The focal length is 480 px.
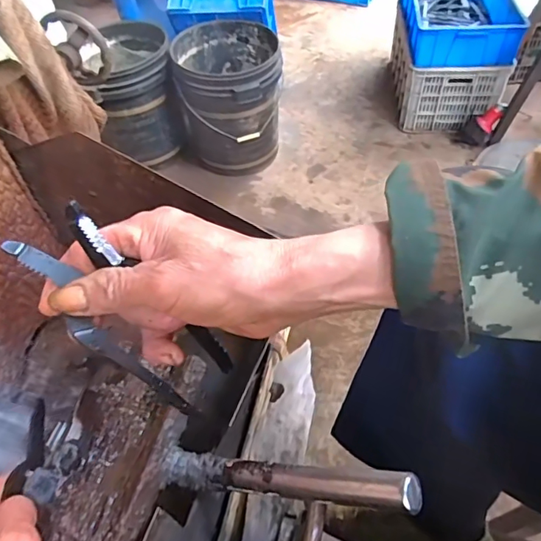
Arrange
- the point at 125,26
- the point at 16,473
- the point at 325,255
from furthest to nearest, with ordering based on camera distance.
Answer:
the point at 125,26
the point at 16,473
the point at 325,255

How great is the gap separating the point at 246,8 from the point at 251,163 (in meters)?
0.54

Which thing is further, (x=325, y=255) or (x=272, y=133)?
(x=272, y=133)

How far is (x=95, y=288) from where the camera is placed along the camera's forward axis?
0.869ft

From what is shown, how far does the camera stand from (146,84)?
5.193ft

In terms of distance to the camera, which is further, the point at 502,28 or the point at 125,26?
the point at 125,26

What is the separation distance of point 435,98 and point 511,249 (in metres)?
1.77

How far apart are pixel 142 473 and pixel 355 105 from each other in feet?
6.74

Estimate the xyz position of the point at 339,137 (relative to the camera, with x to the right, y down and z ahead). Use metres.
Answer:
(0.289, -0.558, 1.996)

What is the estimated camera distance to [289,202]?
5.733ft

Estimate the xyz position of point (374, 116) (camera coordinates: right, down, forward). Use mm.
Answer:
(453, -671, 2061)

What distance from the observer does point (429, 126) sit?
1927mm

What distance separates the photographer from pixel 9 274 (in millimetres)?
510

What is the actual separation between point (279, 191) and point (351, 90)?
2.530 ft

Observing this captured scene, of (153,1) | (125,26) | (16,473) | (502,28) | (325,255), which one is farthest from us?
(153,1)

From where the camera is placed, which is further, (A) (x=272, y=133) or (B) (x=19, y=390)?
(A) (x=272, y=133)

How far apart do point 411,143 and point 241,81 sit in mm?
780

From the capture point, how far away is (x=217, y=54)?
1793mm

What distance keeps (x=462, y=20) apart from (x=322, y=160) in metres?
0.81

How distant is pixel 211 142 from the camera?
5.687 feet

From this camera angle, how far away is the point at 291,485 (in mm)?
298

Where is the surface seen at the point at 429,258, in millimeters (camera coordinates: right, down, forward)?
(84, -6, 253)

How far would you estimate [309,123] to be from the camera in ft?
6.73
